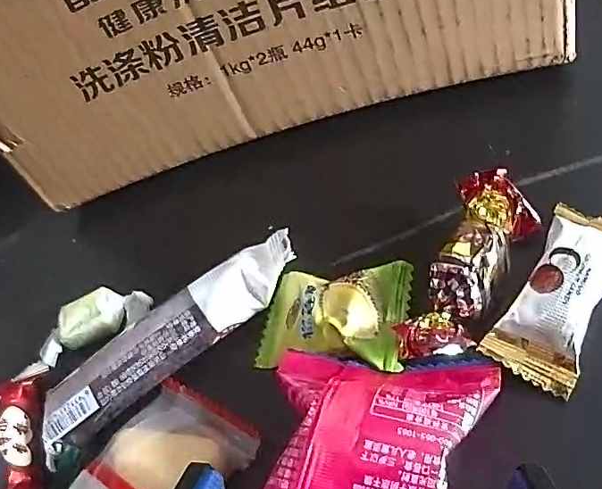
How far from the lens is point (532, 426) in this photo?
0.400 ft

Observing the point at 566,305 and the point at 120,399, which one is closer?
the point at 566,305

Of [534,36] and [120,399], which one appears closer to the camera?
[120,399]

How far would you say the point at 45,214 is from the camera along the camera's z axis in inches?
10.11

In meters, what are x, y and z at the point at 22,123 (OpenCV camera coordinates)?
(-0.113, -0.052, 0.199)

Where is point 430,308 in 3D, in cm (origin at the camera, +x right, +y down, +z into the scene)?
(3.6, 1.8, 15.2)

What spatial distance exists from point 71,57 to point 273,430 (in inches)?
5.73

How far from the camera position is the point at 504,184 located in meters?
0.152

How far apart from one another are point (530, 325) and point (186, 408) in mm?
101

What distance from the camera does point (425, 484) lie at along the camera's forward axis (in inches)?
4.05

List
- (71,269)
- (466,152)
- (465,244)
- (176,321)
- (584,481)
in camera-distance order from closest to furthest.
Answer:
1. (584,481)
2. (465,244)
3. (176,321)
4. (466,152)
5. (71,269)

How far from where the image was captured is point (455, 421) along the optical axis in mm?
113

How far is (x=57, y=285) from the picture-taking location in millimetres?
220

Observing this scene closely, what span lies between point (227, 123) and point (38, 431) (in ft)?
0.437

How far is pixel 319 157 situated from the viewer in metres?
0.205

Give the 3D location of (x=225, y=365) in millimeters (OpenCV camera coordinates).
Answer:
(-24, 37, 166)

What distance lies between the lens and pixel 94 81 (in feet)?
0.620

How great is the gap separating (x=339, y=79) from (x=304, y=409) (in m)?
0.123

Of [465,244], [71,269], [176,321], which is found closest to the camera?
[465,244]

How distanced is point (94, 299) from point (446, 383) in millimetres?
129

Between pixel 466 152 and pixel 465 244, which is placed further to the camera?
pixel 466 152

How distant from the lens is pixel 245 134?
0.706 ft

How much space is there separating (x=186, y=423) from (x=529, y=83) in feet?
0.566
